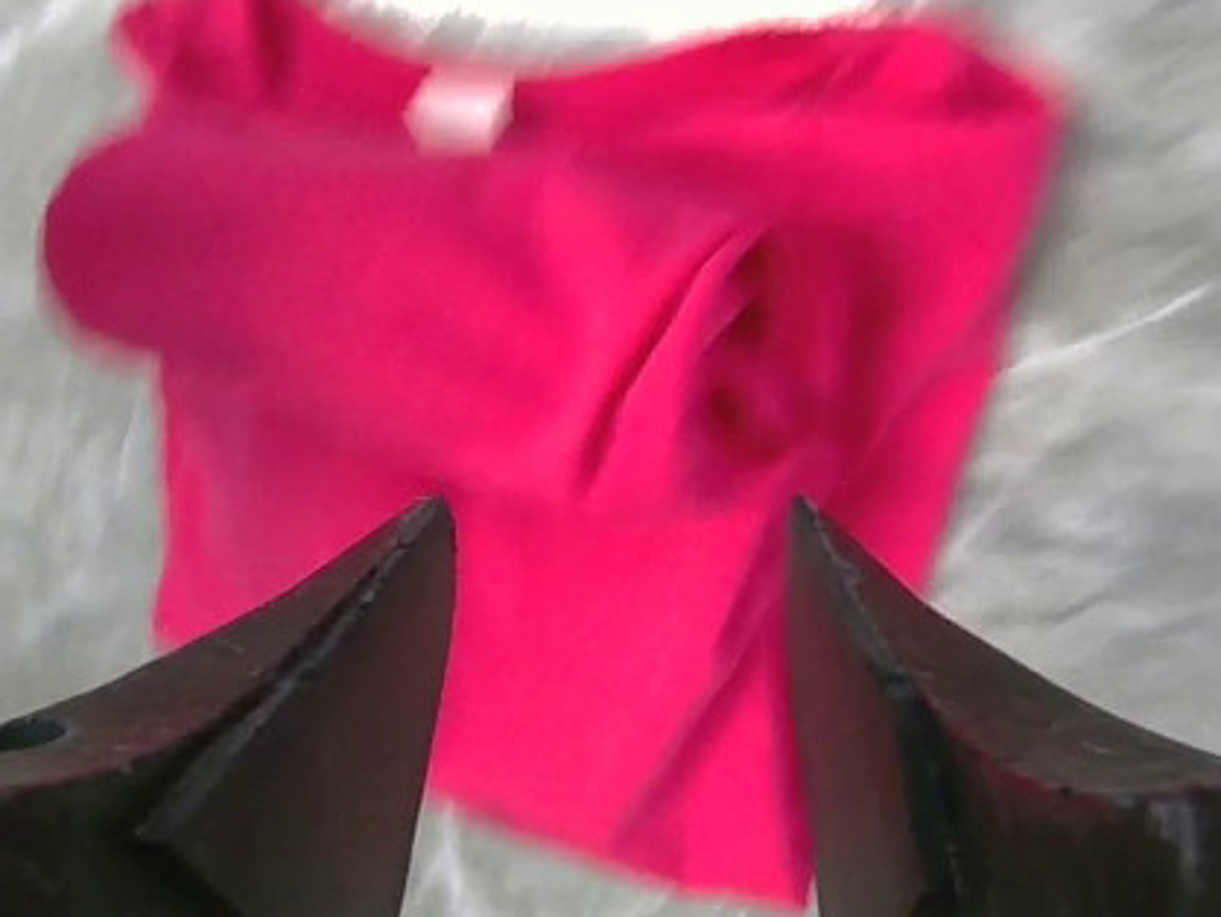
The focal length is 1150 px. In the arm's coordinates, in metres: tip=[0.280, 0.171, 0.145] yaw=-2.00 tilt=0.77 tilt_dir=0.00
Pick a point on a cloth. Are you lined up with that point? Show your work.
Cloth: at (705, 296)
Spot straight below the gripper: (795, 401)
Offset right in the image ≈ -0.010 m
Offset up in the image ≈ 0.023 m
Image right, in the arm's axes = (cos(yaw), sin(yaw)) = (cos(-2.00), sin(-2.00)) = (-0.416, -0.909)
Image up, in the arm's axes = (-sin(yaw), cos(yaw)) = (0.909, -0.416)
Move = offset right × image right + offset up × image up = -0.010 × (-0.416, -0.909) + 0.023 × (0.909, -0.416) = (0.025, 0.000) m
Goal = tip + move = (0.280, 0.171) + (0.025, 0.000) = (0.305, 0.171) m
Distance to move = √(0.025² + 0.000²) = 0.025 m
Lined up (within 0.02 m)? 0.025 ≥ 0.02, so no
